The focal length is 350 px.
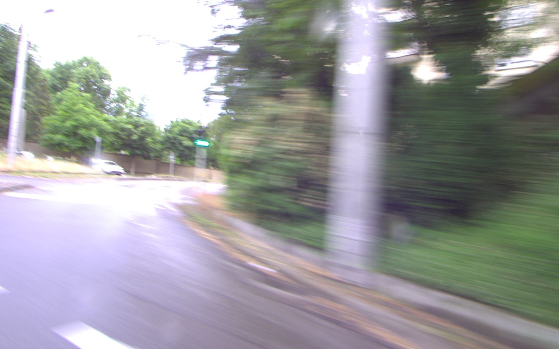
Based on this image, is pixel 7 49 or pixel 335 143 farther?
pixel 7 49

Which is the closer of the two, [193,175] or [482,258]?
[482,258]

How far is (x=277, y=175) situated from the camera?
6.23 metres

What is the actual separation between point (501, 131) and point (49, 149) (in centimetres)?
4210

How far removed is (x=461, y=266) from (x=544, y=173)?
3267mm

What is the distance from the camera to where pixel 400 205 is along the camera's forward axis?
5403mm

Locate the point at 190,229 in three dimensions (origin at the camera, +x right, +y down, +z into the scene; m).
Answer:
(-2.20, 1.30, 8.55)

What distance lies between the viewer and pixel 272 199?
6278 mm

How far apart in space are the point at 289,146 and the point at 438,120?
2.31m

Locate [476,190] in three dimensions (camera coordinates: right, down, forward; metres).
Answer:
(2.86, 0.23, 5.00)

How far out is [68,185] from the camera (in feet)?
47.5

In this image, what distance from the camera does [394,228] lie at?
18.1 feet

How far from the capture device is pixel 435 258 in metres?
4.38

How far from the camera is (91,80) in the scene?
2303 inches

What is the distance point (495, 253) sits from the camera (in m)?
4.44

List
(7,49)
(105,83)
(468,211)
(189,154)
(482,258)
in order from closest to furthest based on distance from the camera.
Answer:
1. (482,258)
2. (468,211)
3. (7,49)
4. (189,154)
5. (105,83)

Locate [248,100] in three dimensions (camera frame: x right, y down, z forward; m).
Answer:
(-0.65, -1.48, 7.26)

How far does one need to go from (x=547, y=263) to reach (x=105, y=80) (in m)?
71.0

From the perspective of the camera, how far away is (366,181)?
4.89 metres

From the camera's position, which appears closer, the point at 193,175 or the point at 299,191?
the point at 299,191

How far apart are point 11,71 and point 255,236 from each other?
36113mm

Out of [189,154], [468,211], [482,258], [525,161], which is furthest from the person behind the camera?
[189,154]

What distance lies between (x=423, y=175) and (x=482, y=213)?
114 centimetres
